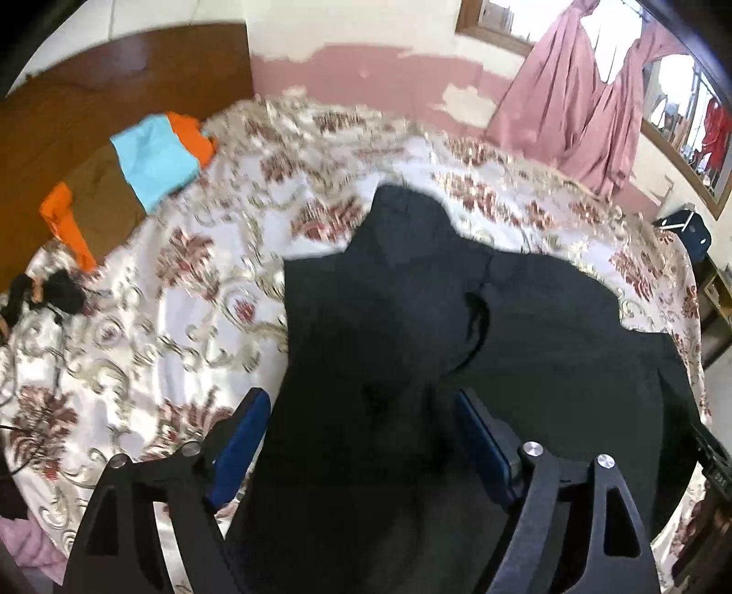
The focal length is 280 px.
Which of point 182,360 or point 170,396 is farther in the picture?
point 182,360

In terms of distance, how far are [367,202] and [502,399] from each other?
0.358 meters

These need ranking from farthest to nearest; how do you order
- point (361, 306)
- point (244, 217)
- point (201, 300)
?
point (244, 217) > point (201, 300) > point (361, 306)

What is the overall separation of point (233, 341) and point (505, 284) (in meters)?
0.269

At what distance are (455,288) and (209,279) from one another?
34.5 cm

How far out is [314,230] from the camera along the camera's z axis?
36.2 centimetres

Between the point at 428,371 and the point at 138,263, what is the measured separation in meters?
0.465

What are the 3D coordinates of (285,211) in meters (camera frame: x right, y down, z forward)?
(-0.139, -0.195, 0.478)

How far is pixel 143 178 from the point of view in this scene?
0.438 metres

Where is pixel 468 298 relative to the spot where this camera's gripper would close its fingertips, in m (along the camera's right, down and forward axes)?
(0.060, -0.046, 0.020)

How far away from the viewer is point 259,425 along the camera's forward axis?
0.091 m

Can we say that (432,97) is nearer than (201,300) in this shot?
No

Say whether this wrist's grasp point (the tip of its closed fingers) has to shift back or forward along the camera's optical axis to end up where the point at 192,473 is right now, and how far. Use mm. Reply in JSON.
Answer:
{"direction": "back", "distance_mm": 75}

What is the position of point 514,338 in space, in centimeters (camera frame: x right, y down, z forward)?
(8.4, 1.1, 13.9)

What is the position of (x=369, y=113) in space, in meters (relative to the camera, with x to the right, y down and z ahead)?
(0.029, -0.682, 0.759)

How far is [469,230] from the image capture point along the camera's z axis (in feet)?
1.253

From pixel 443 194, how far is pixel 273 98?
928mm

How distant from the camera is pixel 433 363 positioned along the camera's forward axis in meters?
0.129

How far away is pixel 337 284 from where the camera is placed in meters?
0.149

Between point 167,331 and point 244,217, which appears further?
point 244,217

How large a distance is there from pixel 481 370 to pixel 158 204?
0.621 m

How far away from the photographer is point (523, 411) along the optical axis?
4.76 inches

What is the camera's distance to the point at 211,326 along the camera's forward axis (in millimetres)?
318

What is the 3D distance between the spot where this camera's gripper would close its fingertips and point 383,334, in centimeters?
2.9

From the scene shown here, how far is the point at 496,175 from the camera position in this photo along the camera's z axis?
63.5 centimetres

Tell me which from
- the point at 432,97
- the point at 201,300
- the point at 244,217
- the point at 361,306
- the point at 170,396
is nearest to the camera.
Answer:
the point at 361,306

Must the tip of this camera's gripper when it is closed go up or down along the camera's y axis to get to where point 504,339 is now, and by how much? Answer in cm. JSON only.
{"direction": "up", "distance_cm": 2.3}
